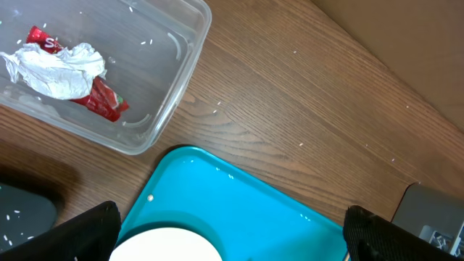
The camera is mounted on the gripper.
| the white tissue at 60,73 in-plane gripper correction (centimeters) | left 20 and up 1 |
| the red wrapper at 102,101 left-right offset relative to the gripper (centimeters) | left 17 |
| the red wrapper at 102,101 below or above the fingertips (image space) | above |
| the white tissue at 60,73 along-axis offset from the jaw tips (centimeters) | 20 |
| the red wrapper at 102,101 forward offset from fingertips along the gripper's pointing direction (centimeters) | 21 |
